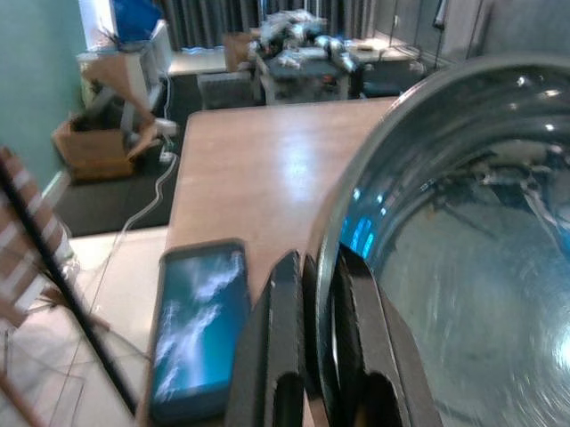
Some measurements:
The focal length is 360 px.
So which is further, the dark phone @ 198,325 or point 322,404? the dark phone @ 198,325
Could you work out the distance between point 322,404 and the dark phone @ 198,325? 18.6 cm
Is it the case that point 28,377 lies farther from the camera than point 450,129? yes
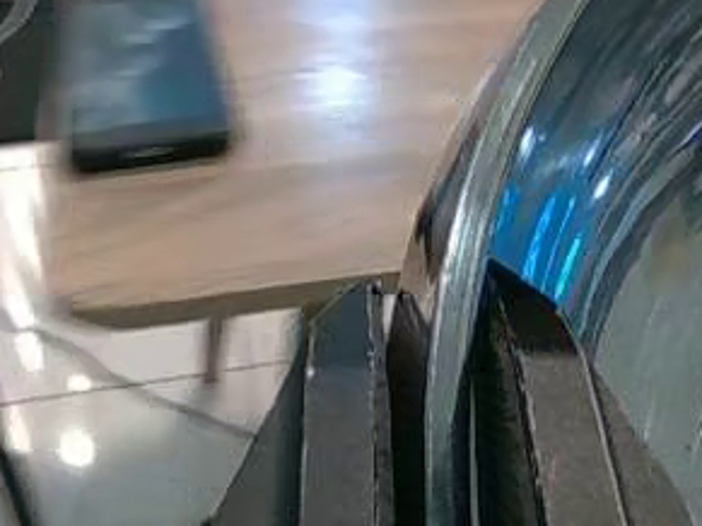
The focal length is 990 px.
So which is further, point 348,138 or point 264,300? point 348,138
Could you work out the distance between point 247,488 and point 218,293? 25.6 cm
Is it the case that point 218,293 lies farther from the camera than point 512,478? yes
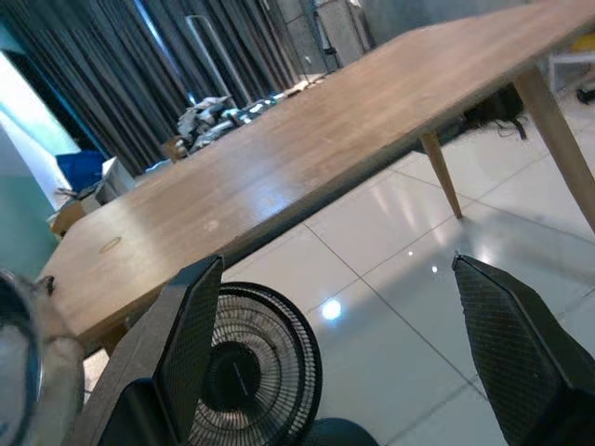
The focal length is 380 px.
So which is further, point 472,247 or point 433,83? point 472,247
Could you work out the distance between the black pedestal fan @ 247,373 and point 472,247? 89.2 cm
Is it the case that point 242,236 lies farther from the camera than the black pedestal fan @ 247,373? no
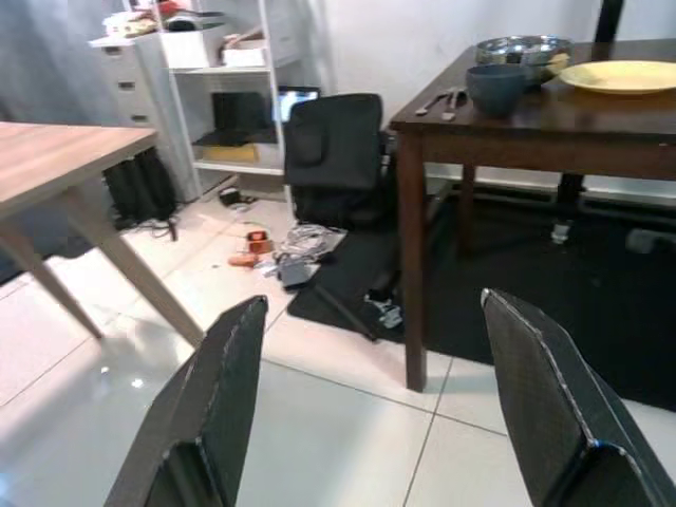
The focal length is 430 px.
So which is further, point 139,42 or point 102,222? point 139,42
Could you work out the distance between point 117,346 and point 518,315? 133.0 cm
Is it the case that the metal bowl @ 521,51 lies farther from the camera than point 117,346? no
